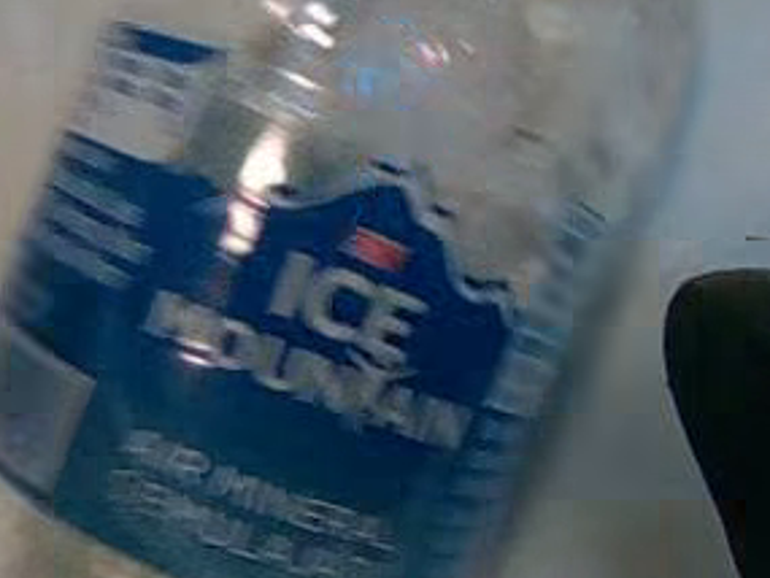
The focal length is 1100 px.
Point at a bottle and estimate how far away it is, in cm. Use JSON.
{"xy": [363, 144], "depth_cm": 10.4}
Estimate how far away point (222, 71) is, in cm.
10.7
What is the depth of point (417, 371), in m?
0.104
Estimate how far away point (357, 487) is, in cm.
10.4
